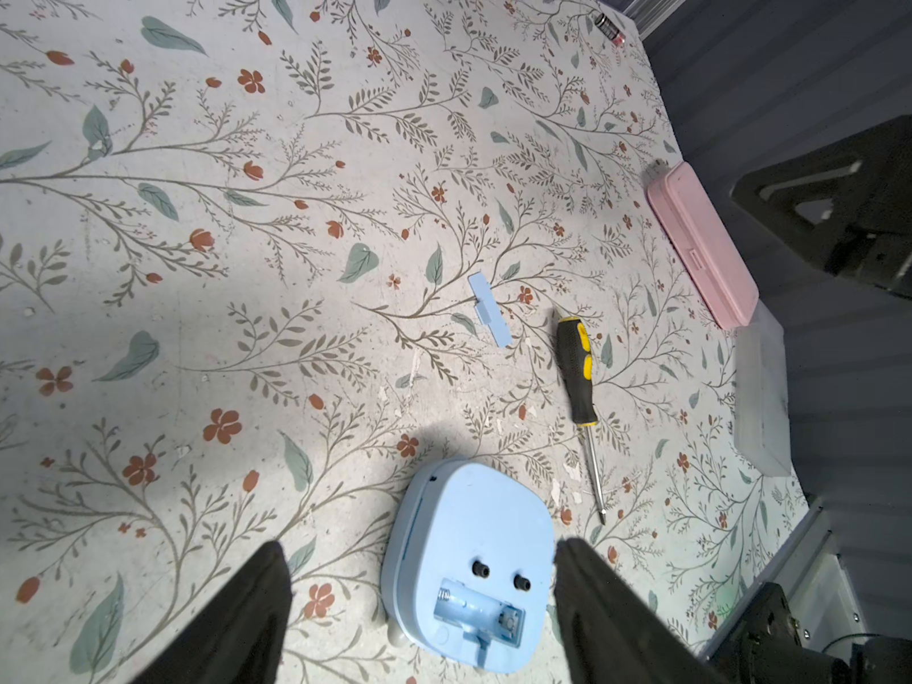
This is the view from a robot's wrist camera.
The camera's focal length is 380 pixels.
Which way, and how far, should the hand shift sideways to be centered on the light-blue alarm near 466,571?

It's 25 mm to the right.

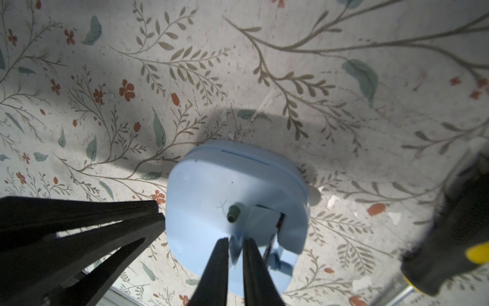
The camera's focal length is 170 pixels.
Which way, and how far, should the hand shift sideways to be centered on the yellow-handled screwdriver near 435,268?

It's 114 mm to the right.

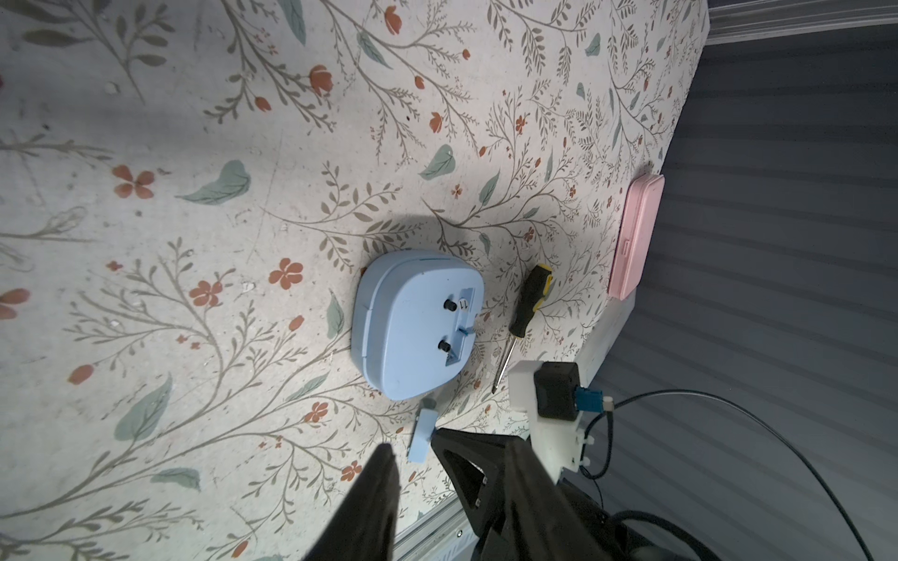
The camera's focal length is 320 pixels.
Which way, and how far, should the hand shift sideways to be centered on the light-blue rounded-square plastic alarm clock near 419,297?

It's 17 mm to the left.

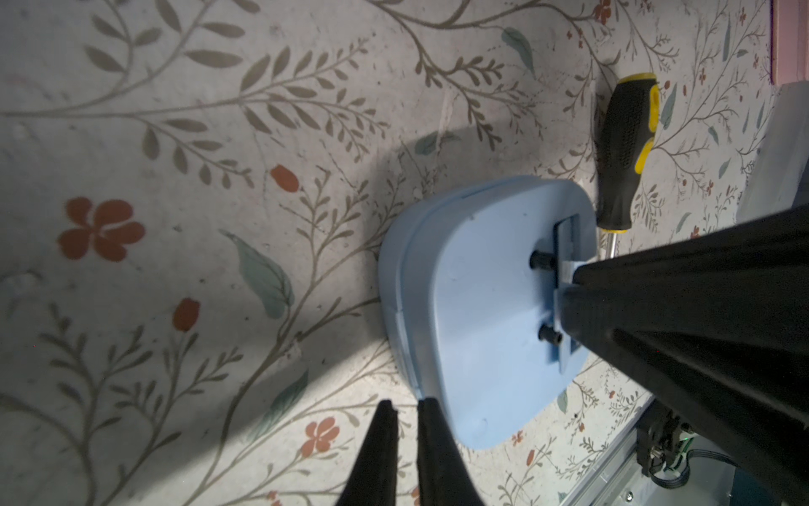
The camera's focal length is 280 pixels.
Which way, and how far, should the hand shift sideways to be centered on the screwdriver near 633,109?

It's 125 mm to the right.

